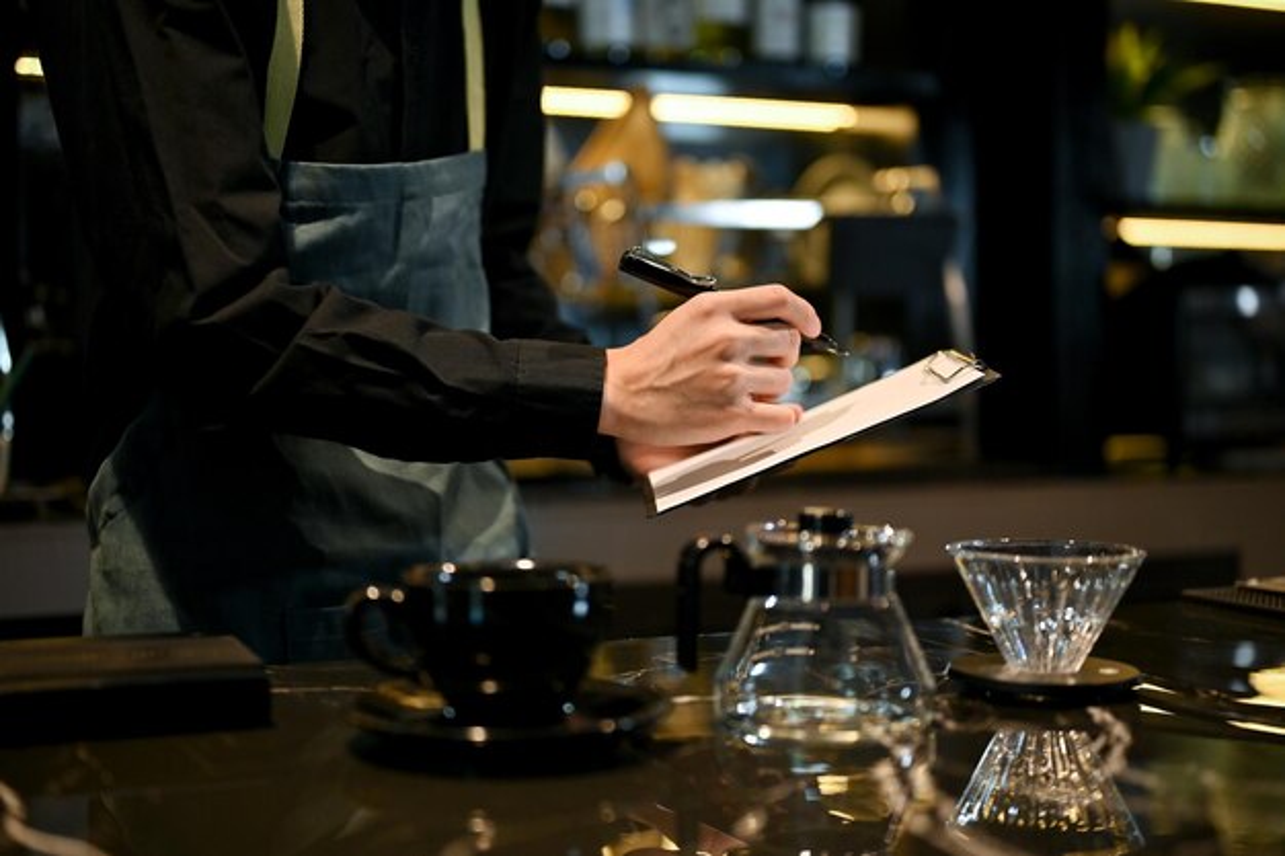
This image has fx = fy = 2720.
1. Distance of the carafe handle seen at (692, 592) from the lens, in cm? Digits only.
143
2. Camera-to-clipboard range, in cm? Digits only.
161
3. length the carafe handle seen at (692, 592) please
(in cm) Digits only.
7
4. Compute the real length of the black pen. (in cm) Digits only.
15
